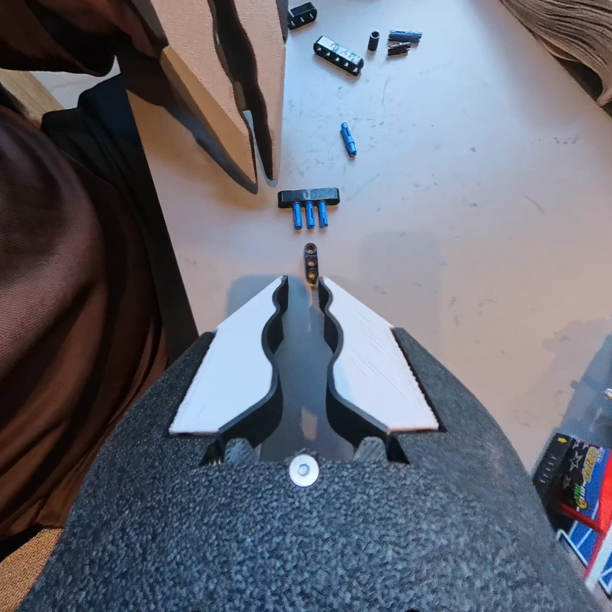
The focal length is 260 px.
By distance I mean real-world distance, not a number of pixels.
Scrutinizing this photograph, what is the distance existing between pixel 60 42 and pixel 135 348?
22.8cm

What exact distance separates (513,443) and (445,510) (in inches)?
5.25

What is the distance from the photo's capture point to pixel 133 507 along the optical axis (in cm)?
4.9

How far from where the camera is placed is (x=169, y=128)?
6.98 inches

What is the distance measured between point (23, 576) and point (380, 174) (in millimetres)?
1233

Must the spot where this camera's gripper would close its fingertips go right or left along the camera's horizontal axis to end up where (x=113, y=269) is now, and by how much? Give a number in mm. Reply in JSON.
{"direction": "left", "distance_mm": 153}

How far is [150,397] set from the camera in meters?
0.070

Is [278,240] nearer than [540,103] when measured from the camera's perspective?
Yes

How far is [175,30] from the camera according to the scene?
108 millimetres

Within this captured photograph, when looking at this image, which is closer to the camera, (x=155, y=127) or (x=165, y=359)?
(x=155, y=127)

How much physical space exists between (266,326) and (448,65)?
0.796ft

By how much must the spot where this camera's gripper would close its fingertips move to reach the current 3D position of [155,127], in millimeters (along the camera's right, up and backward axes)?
(-103, 109, -24)

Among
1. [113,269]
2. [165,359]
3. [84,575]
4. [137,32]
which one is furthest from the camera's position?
[165,359]

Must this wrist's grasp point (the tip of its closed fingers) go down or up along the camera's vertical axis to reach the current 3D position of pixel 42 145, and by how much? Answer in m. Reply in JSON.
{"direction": "up", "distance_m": 0.108}

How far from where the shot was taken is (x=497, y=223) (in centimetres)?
16.6

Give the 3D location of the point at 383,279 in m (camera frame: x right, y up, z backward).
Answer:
(0.047, 0.017, -0.158)

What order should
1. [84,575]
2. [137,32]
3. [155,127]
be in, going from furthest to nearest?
[155,127]
[137,32]
[84,575]

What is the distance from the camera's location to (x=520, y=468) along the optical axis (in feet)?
0.184

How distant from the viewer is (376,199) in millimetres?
169

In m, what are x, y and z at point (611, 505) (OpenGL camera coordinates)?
(0.132, -0.086, -0.111)

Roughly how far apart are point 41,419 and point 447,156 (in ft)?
1.017

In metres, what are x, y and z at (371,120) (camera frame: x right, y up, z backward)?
(0.047, 0.131, -0.181)

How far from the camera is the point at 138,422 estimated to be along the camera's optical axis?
64mm

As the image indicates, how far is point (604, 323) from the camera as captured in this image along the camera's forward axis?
6.03 inches

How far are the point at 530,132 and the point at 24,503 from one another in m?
0.453

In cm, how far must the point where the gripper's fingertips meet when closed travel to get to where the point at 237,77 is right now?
12.4

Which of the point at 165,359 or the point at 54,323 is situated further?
the point at 165,359
